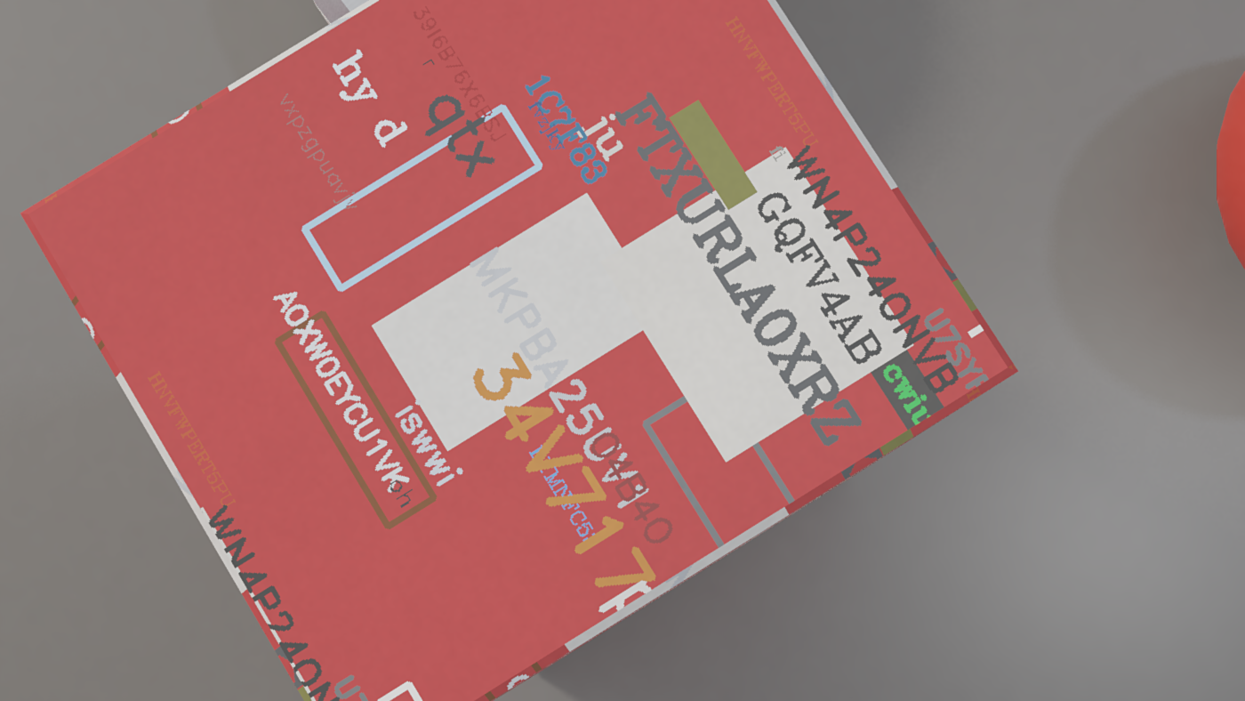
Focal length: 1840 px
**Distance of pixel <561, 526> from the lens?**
around 16.8 centimeters

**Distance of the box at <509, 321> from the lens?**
around 17.0 centimeters

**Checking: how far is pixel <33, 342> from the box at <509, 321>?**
around 22.1 centimeters

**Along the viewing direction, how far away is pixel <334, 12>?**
around 33.6 centimeters

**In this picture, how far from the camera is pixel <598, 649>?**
around 35.3 centimeters

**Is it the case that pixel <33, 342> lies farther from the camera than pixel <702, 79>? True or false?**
true

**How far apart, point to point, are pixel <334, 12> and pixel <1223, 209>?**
around 16.4 centimeters

